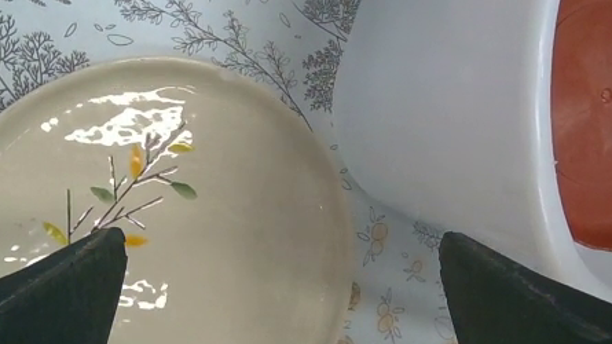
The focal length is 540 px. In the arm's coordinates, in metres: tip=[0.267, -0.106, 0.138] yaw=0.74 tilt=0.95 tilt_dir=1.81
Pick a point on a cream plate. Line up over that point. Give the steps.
Cream plate: pixel (173, 152)
Going straight down, the gripper lands at: (143, 200)
Gap right in the picture ~ 0.015 m
Gap up in the picture ~ 0.022 m
Picture right, in the arm's axes = (cos(yaw), sin(yaw)) = (cos(0.74), sin(0.74)) = (0.738, 0.674)
Picture up, in the arm's axes = (-sin(yaw), cos(yaw)) = (-0.674, 0.738)
Move = gap right * picture right + gap up * picture up = 0.015 * (0.738, 0.674) + 0.022 * (-0.674, 0.738) = (-0.004, 0.026) m
Goal = tip + move = (0.267, -0.106) + (-0.004, 0.026) = (0.263, -0.080) m
Distance to move = sqrt((-0.004)**2 + 0.026**2) = 0.026 m
Lined up before the move (within 0.02 m)? 0.026 >= 0.02, so no
